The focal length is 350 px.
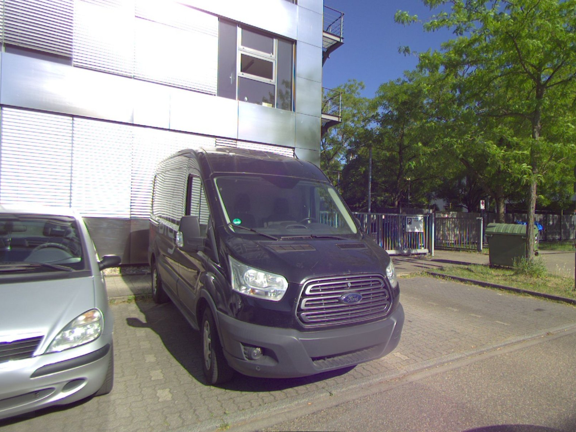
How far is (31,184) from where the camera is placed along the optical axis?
809cm

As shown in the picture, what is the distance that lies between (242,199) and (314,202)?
1082 millimetres

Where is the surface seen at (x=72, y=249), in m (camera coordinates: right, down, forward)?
(-2.01, 0.30, 3.43)

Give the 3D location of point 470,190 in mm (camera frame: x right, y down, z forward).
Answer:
(15918, -2118, 30110)

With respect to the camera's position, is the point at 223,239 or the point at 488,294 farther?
the point at 488,294

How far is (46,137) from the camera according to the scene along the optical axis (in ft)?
27.0

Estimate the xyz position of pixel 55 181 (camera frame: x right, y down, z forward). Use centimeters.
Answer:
(-524, -74, 830)

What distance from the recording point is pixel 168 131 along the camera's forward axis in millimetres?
9452

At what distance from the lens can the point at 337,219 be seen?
410 centimetres

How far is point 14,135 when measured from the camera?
791cm

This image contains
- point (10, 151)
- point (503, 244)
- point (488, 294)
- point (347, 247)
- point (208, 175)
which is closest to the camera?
point (347, 247)

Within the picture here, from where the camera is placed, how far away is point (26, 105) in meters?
8.04

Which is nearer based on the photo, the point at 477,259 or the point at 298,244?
the point at 298,244

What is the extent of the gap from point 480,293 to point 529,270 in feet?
8.18

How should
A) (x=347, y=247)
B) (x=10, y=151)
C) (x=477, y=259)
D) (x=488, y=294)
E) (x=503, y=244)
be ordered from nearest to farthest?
(x=347, y=247)
(x=488, y=294)
(x=10, y=151)
(x=503, y=244)
(x=477, y=259)

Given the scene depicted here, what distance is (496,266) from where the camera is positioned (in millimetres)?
10645

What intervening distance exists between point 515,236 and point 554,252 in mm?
8849

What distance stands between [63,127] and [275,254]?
765cm

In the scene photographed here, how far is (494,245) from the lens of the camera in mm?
10636

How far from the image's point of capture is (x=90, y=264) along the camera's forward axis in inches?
132

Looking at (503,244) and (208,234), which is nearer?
(208,234)

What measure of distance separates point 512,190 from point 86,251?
108ft

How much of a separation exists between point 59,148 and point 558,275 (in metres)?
12.6
